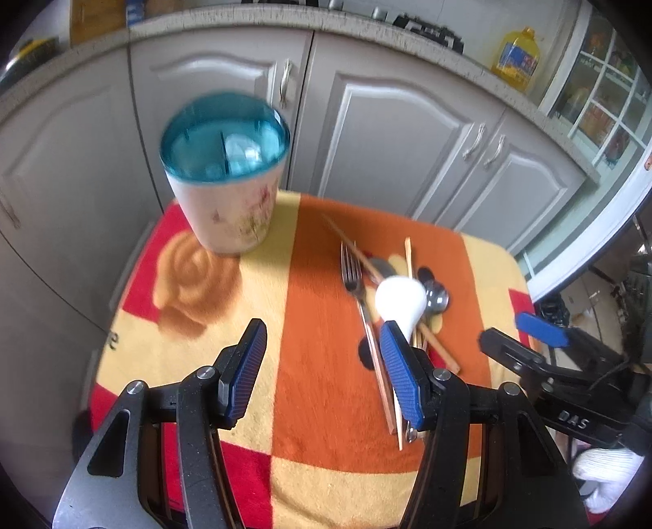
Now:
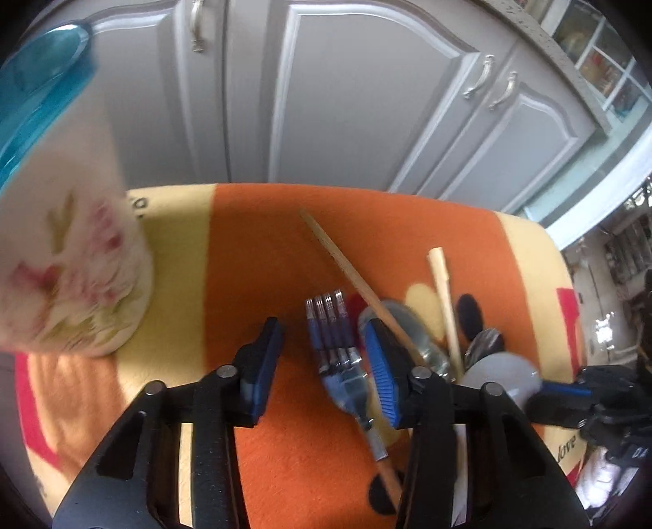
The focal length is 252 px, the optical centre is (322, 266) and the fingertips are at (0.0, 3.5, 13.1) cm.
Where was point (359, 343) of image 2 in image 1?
[361, 272]
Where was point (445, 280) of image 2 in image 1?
[411, 255]
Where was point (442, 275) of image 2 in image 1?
[410, 252]
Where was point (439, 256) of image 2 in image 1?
[408, 242]
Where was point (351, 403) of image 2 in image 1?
[354, 293]
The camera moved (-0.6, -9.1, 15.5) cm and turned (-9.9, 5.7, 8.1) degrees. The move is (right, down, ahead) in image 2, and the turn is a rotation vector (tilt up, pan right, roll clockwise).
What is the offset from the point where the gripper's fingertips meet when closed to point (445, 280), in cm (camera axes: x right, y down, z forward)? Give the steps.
Match in image 1: (411, 255)
Lens distortion: small
Corrected for the turn = (411, 255) rotated by (9.9, -5.7, -8.1) degrees = (380, 201)
Parallax in y = 201 - 280 = -79 px
Pixels from centre = 201 - 266 = -65 px
Depth = (focal length * move down - pixels from centre * move ahead) / parallax = (252 * (-9.1) - (-65) * 15.5) / (-79) = (-2293.2 - (-1007.5)) / (-79) = -1285.7 / (-79) = 16.3 cm
Right of the camera ≈ 8.8 cm
Down from the camera ≈ 1.0 cm
From the fingertips = (right, down, depth) - fingertips = (8.8, 1.0, 16.3) - (0.0, 3.5, 13.1) = (8.8, -2.5, 3.2) cm
Would closing now pinch that exact spot? no
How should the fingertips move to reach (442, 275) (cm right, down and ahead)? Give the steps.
Match in image 1: (410, 252)
Lens distortion: small
Corrected for the turn = (410, 252) rotated by (9.9, -5.7, -8.1) degrees = (379, 198)
Parallax in y = 198 - 275 = -77 px
Pixels from centre = 198 - 266 = -68 px
Depth = (focal length * move down - pixels from centre * move ahead) / parallax = (252 * (-9.1) - (-68) * 15.5) / (-77) = (-2293.2 - (-1054)) / (-77) = -1239.2 / (-77) = 16.1 cm
Right of the camera ≈ 8.4 cm
Down from the camera ≈ 0.7 cm
From the fingertips = (right, down, depth) - fingertips = (8.4, 0.7, 16.1) - (0.0, 3.5, 13.1) = (8.4, -2.8, 3.0) cm
Would closing now pinch that exact spot? no
